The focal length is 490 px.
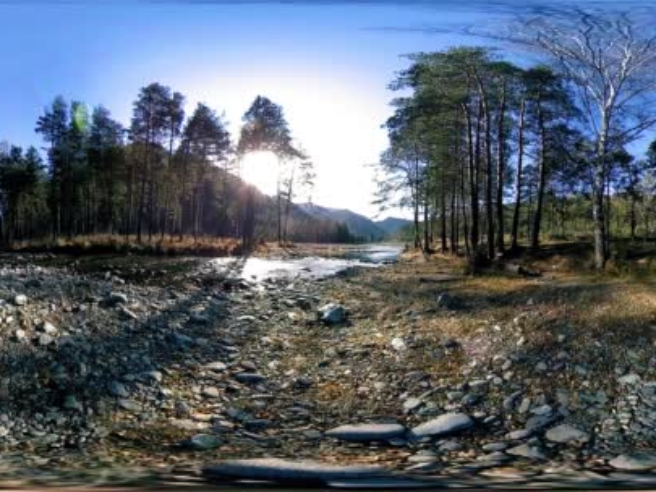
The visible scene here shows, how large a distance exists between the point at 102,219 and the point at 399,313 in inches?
123

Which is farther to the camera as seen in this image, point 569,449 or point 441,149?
point 441,149

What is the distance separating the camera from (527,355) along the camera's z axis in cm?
375

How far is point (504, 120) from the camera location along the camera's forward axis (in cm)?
430

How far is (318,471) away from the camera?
4.28ft

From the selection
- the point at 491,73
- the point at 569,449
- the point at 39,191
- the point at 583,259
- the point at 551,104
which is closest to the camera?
the point at 569,449

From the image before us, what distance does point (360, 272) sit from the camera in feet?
22.3

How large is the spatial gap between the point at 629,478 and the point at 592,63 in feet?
6.72

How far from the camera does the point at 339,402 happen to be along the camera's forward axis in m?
2.63

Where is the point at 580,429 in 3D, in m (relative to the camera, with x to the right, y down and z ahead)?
(1.14, 0.84, 2.31)

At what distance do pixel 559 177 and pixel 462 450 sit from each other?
4965 millimetres

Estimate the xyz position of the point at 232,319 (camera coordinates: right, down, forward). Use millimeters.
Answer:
(-1029, 789, 5157)

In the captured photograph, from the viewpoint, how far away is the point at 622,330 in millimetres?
4038

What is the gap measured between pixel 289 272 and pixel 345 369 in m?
3.82

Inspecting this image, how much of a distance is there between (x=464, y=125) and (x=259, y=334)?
251cm

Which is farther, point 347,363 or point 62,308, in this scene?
point 62,308

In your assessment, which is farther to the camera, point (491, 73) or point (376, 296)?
point (376, 296)

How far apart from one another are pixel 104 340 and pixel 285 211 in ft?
9.27

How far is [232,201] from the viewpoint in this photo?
4.08 m

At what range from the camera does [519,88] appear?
139 inches

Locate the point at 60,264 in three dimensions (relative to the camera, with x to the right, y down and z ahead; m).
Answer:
(-3.56, 0.25, 6.26)

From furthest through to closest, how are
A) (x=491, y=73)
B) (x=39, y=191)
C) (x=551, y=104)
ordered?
(x=39, y=191), (x=551, y=104), (x=491, y=73)

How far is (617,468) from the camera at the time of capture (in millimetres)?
1525
